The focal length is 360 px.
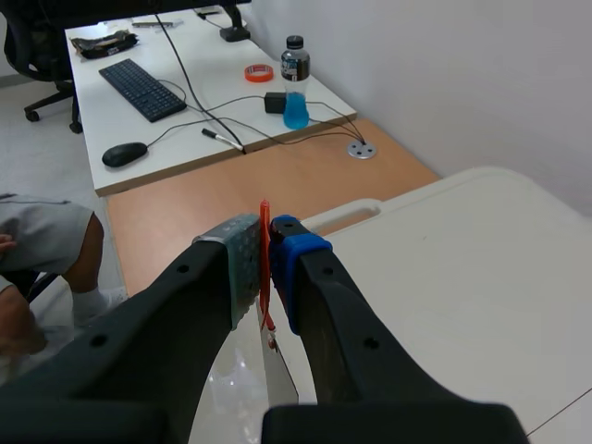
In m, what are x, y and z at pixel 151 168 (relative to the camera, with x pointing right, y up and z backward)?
(-0.350, 0.119, -0.841)

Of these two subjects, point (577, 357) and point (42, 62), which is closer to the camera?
point (577, 357)

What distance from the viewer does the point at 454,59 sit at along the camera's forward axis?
689mm

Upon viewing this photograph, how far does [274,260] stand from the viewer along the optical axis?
0.390 feet

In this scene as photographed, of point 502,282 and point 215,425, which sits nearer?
point 215,425

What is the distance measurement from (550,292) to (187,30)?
1534 millimetres

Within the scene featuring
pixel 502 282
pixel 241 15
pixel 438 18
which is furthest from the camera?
pixel 241 15

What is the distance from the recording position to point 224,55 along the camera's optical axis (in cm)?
126.4

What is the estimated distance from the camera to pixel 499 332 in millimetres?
349

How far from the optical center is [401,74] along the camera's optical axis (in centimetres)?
82.7

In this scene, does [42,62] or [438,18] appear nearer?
[438,18]

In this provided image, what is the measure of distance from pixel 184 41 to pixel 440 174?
109.5 cm

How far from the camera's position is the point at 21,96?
8.143 ft

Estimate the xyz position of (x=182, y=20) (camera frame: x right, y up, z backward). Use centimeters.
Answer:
(-50.2, 84.1, -151.4)

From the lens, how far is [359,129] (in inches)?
37.87

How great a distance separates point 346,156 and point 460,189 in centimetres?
43.1

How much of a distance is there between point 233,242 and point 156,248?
64.3 cm

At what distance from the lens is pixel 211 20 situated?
150.1 centimetres

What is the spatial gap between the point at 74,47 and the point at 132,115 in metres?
0.587

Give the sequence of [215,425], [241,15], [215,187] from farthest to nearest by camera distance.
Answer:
1. [241,15]
2. [215,187]
3. [215,425]

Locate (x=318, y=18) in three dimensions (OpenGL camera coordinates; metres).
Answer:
(0.050, 0.583, -1.038)

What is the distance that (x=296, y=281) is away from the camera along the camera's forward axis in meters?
0.103

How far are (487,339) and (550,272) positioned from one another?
12.3 cm
